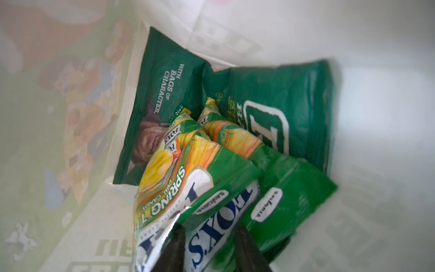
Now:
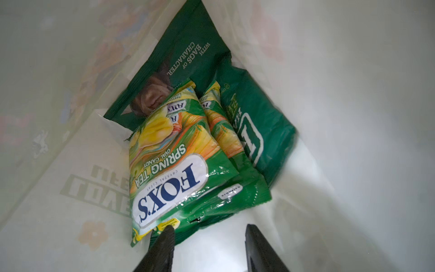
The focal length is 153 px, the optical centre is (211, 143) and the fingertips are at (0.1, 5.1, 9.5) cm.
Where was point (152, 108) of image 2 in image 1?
[152, 153]
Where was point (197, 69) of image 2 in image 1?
[182, 94]
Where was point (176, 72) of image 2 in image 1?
[162, 107]
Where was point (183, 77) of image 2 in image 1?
[171, 108]
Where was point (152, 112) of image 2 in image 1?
[152, 155]
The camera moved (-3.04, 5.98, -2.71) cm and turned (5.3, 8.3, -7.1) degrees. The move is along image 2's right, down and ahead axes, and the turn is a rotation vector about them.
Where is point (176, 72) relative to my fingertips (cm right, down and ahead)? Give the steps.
Match in image 1: (162, 107)
Lens distortion: small
Without the rotation = (162, 107) rotated by (-5.3, -8.3, 7.1) degrees = (142, 113)
Parallax in y = 113 − 72 = 41 px
Pixels from centre = 113 − 143 = -30 px
Depth = (focal length × move down − pixels from centre × move ahead) ÷ parallax = (153 × 5.98 − (-30) × (-2.71)) ÷ 41 = (914.94 − 81.3) ÷ 41 = 833.64 ÷ 41 = 20.3 cm
Right of the camera ≈ -4.6 cm
Down from the camera ≈ -8.8 cm
From the fingertips = (right, down, depth) − fingertips = (-4.6, -8.8, 20.3) − (0.1, 5.1, 9.5) = (-4.7, -13.9, 10.8) cm
Between the fingers? no
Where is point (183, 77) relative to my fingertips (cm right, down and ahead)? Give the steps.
Match in image 1: (171, 108)
Lens distortion: small
Without the rotation = (171, 108) rotated by (-5.3, -8.3, 7.1) degrees = (151, 115)
Parallax in y = 115 − 77 = 38 px
Pixels from centre = 115 − 143 = -28 px
Depth = (focal length × move down − pixels from centre × move ahead) ÷ parallax = (153 × 5.98 − (-28) × (-2.71)) ÷ 38 = (914.94 − 75.88) ÷ 38 = 839.06 ÷ 38 = 22.1 cm
Right of the camera ≈ -4.1 cm
Down from the camera ≈ -9.0 cm
From the fingertips = (right, down, depth) − fingertips = (-4.1, -9.0, 22.1) − (0.1, 5.1, 9.5) = (-4.2, -14.1, 12.6) cm
Between the fingers? no
